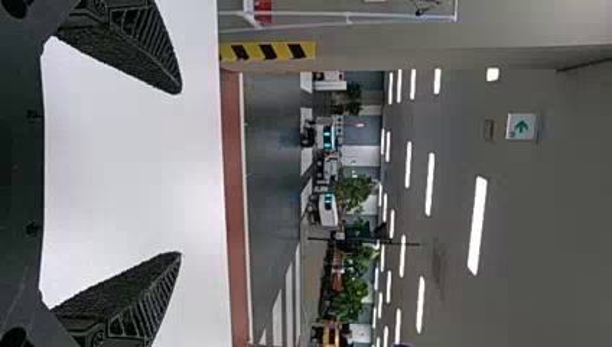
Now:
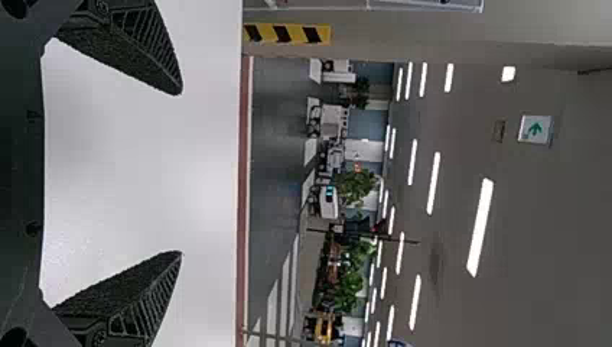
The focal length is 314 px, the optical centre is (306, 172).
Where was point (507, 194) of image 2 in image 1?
[501, 191]
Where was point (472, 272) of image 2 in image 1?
[473, 271]
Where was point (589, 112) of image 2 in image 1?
[570, 107]
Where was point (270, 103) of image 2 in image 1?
[263, 116]
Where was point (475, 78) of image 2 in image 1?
[462, 79]
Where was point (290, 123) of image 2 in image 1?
[284, 134]
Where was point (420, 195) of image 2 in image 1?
[418, 197]
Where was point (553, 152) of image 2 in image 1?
[541, 148]
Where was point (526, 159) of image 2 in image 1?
[515, 156]
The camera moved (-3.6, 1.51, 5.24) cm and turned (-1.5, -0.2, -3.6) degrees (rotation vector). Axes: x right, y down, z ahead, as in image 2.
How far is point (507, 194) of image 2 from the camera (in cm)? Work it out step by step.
In image 1: (501, 191)
Lens distortion: small
Without the rotation = (501, 191) rotated by (1.5, 0.2, 3.6) degrees = (501, 195)
Disparity in x = 501 − 507 = -6 px, too small to triangulate
Depth ≈ 335.2 cm
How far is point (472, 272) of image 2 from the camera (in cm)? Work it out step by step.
In image 1: (473, 271)
Lens distortion: small
Without the rotation = (473, 271) rotated by (1.5, 0.2, 3.6) degrees = (467, 272)
Disparity in x = 467 − 472 = -5 px, too small to triangulate
Depth ≈ 399.0 cm
